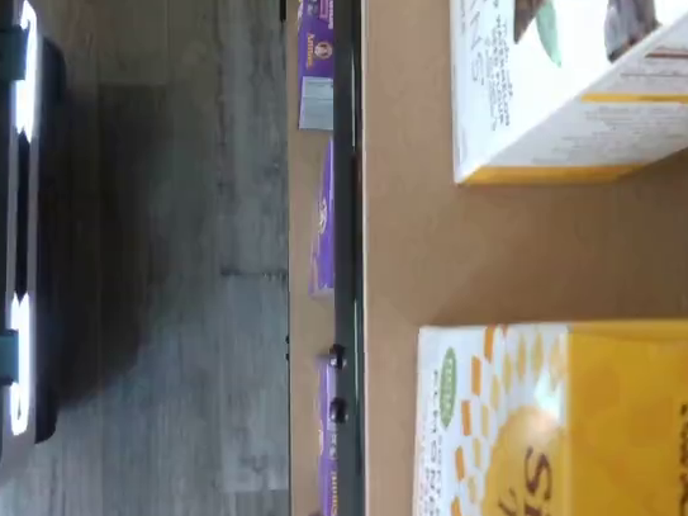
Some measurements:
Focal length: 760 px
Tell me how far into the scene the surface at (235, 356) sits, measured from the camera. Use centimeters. approximately 95.4 cm
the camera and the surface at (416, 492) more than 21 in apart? no
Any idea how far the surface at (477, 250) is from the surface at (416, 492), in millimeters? approximately 77 mm
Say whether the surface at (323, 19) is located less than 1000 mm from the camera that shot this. yes
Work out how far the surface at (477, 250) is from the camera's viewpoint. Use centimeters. approximately 24.5 cm
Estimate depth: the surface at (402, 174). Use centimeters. approximately 24.6 cm
